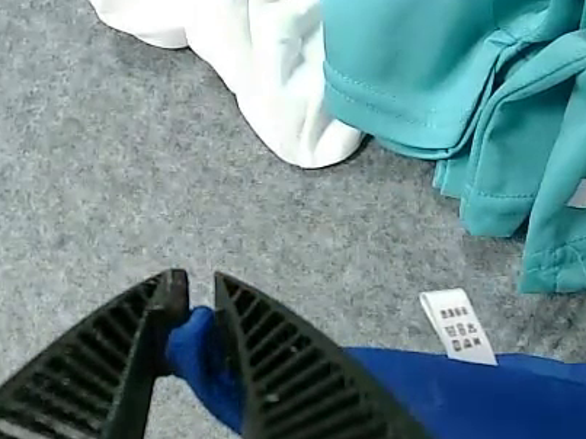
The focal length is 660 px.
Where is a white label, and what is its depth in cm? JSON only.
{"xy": [457, 324], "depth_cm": 25.1}
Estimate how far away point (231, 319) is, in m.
0.119
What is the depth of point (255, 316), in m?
0.119
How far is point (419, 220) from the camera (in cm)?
26.5
